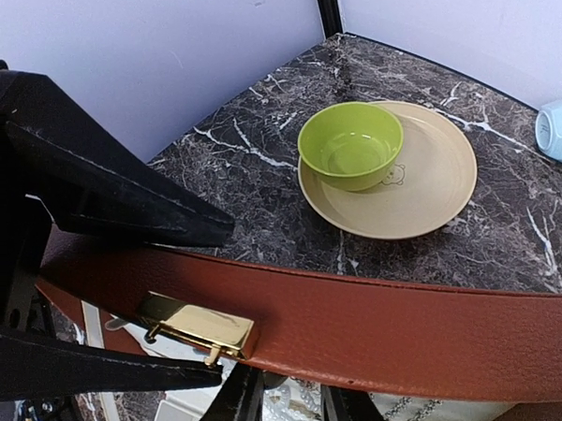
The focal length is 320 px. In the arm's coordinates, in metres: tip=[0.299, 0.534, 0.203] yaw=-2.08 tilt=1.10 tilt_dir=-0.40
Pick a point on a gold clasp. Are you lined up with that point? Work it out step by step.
Gold clasp: pixel (228, 334)
Going straight down, the gripper lands at: (292, 364)
Offset right in the image: about -0.007 m
Offset up in the image: about 0.002 m
Image right, in the arm's axes = (cos(yaw), sin(yaw)) = (cos(-2.08), sin(-2.08)) = (-0.487, -0.873)
Image up, in the arm's axes = (-sin(yaw), cos(yaw)) = (0.873, -0.487)
Move = offset right * image right + offset up * image up = -0.007 * (-0.487, -0.873) + 0.002 * (0.873, -0.487) = (0.005, 0.005) m
New position = tip + move = (0.299, 0.534) + (0.005, 0.005) = (0.304, 0.539) m
Distance to move = sqrt(0.005^2 + 0.005^2) = 0.007 m
Lined up (within 0.02 m)? 0.007 < 0.02, so yes
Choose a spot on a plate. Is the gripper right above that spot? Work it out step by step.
Plate: pixel (427, 187)
Going straight down, the gripper lands at: (292, 364)
Offset right in the image: about 0.112 m
Offset up in the image: about 0.193 m
Image right, in the arm's axes = (cos(yaw), sin(yaw)) = (cos(-2.08), sin(-2.08)) = (-0.487, -0.873)
Image up, in the arm's axes = (-sin(yaw), cos(yaw)) = (0.873, -0.487)
Move = offset right * image right + offset up * image up = 0.112 * (-0.487, -0.873) + 0.193 * (0.873, -0.487) = (0.114, -0.192) m
New position = tip + move = (0.299, 0.534) + (0.114, -0.192) = (0.413, 0.342) m
Distance to move = sqrt(0.114^2 + (-0.192)^2) = 0.223 m
Lined up (within 0.02 m)? 0.223 >= 0.02, so no
